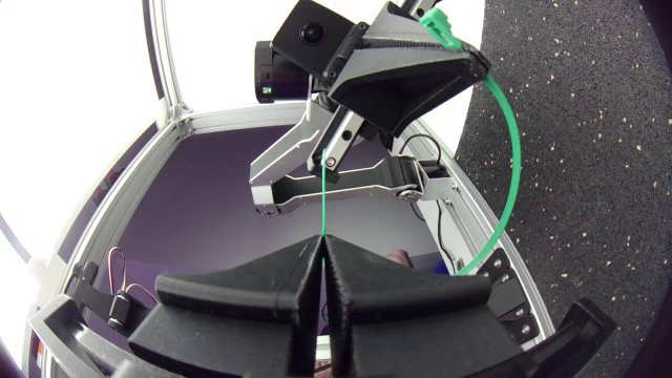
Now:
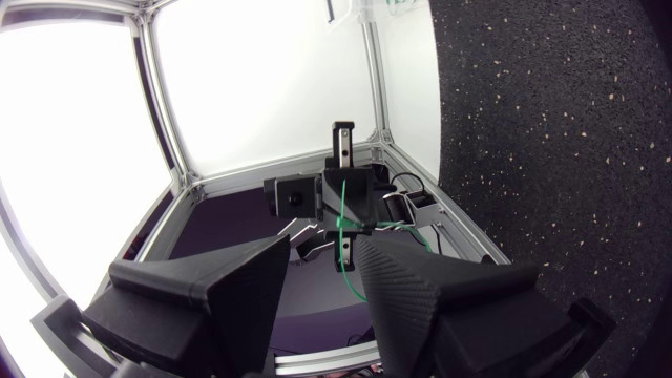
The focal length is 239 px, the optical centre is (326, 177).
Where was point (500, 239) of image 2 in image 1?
[517, 234]
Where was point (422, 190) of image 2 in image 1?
[437, 159]
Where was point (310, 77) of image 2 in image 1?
hidden
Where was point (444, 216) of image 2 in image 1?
[456, 194]
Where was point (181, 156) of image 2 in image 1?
[172, 85]
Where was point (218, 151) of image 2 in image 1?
[214, 83]
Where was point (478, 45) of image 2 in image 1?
[538, 18]
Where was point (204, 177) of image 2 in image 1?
[194, 111]
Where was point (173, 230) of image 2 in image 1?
[152, 165]
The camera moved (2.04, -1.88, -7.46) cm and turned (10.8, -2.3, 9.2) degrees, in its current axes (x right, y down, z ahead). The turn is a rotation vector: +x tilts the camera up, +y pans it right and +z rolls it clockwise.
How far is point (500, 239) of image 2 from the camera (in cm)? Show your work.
In image 1: (517, 234)
Lens distortion: too large to triangulate
Depth by eye: about 31.3 cm
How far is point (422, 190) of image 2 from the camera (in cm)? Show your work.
In image 1: (437, 159)
Lens distortion: too large to triangulate
Depth by eye: about 52.0 cm
